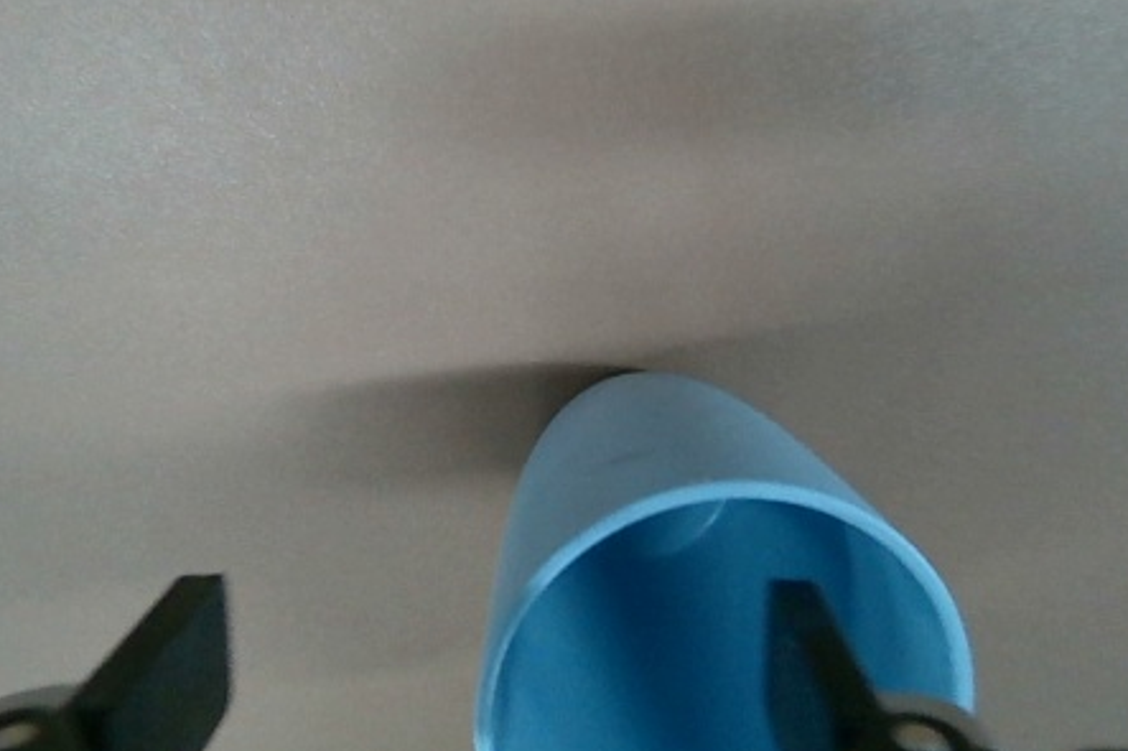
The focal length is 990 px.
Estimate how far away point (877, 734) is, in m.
0.111
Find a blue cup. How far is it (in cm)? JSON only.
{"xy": [665, 500], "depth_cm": 14.1}
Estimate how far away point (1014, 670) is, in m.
0.266
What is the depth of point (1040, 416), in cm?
25.3
